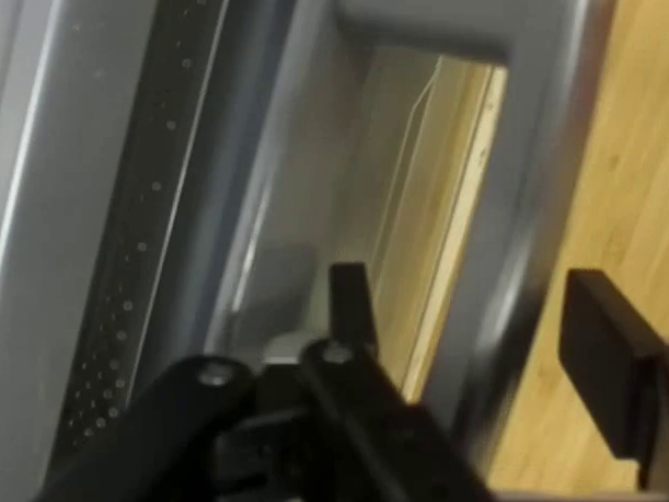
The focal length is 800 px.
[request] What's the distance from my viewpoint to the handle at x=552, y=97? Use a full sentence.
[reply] In this image, the depth of the handle at x=552, y=97 is roughly 4.8in.
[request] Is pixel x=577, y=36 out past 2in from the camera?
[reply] yes
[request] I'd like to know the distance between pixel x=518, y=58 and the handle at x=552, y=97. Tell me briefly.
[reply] Straight-line distance, pixel x=518, y=58 to the handle at x=552, y=97: 0.4in.
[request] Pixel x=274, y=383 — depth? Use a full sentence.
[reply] Along the camera's viewing axis, pixel x=274, y=383 is 5.0in out.
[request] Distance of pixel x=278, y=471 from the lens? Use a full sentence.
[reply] The estimated depth of pixel x=278, y=471 from the camera is 4.7in.
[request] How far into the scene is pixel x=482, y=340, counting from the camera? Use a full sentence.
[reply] From the lens, pixel x=482, y=340 is about 5.1in away.
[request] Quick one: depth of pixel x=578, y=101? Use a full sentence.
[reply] The depth of pixel x=578, y=101 is 4.8in.
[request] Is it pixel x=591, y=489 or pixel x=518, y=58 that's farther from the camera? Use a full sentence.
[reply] Given pixel x=591, y=489 and pixel x=518, y=58, the farther one from the lens is pixel x=591, y=489.
